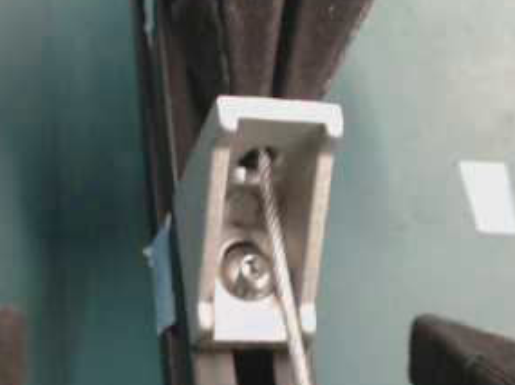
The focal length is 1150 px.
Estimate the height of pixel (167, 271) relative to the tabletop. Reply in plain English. It's 0.03 metres up.
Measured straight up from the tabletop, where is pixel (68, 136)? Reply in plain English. It's 0.00 metres up.
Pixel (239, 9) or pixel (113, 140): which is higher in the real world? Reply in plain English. Pixel (239, 9) is higher.
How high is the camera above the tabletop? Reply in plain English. The camera is at 0.19 metres.
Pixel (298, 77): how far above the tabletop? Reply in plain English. It's 0.06 metres up.
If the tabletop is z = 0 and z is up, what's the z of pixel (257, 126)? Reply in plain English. Its height is 0.06 metres.
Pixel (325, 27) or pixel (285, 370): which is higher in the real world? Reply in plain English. Pixel (325, 27) is higher.
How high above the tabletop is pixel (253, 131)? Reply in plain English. Its height is 0.06 metres.
